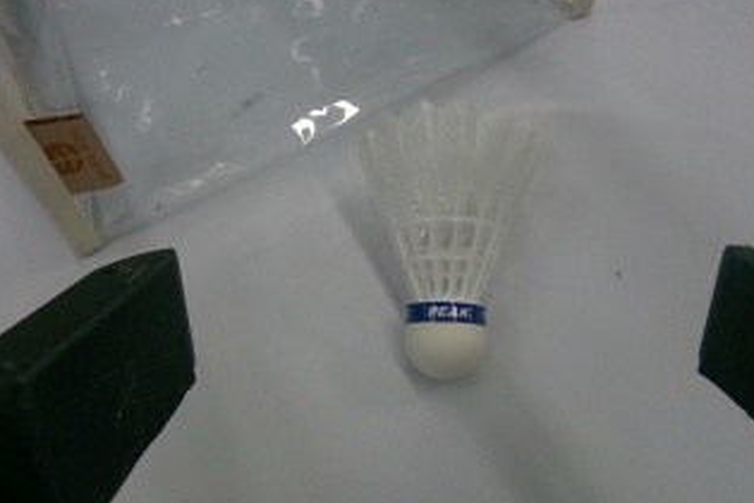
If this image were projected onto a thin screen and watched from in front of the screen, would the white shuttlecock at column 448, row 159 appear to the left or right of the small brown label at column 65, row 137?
right
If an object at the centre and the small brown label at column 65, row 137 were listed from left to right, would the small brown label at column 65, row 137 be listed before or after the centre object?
before
